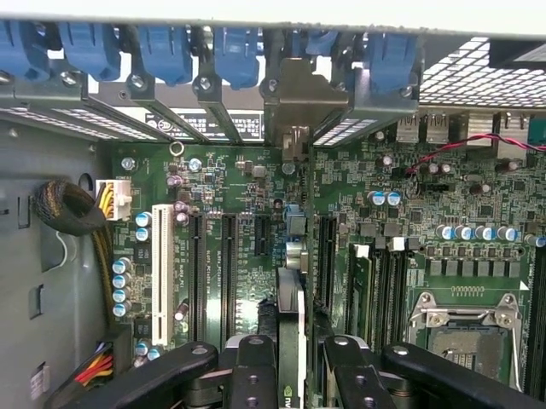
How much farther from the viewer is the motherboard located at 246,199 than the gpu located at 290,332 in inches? approximately 3 inches
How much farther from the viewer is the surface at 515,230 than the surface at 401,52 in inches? approximately 5 inches
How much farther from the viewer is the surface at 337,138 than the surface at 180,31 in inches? approximately 3 inches
